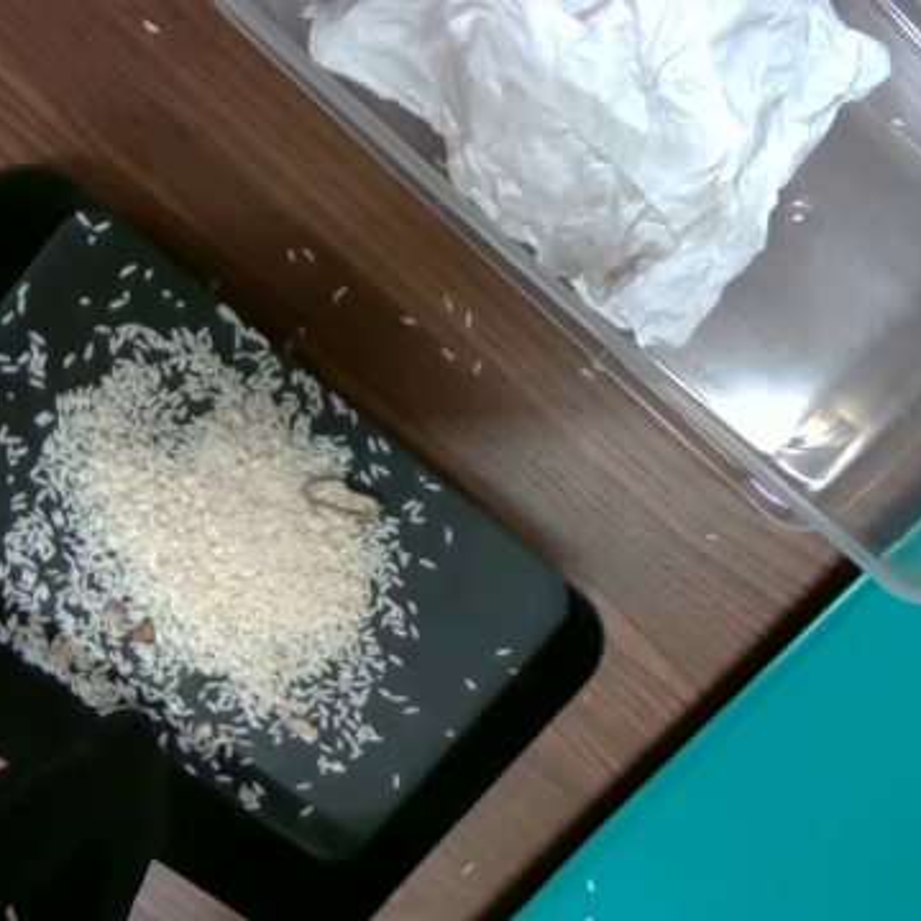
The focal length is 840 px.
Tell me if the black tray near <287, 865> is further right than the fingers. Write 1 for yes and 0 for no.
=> 0
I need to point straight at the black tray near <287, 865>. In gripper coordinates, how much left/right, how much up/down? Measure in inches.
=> left 4.8, down 9.7
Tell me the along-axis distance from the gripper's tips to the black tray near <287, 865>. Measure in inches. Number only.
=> 7.0
